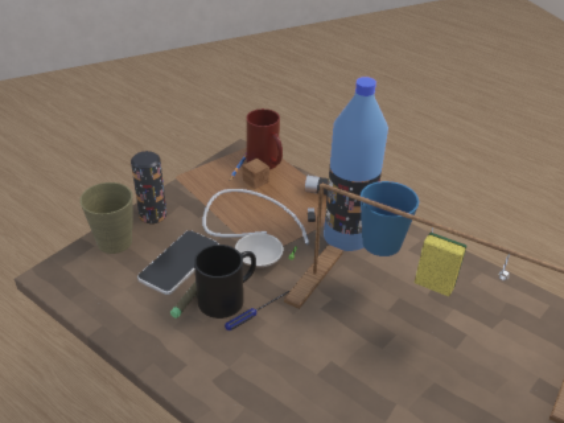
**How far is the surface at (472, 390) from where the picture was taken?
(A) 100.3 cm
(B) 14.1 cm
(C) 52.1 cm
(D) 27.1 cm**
A

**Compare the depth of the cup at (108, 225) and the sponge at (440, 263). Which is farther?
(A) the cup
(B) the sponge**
A

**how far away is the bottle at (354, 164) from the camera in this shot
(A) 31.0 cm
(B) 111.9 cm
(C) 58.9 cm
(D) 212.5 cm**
B

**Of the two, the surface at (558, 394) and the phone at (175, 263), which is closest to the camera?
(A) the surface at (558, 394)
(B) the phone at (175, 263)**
A

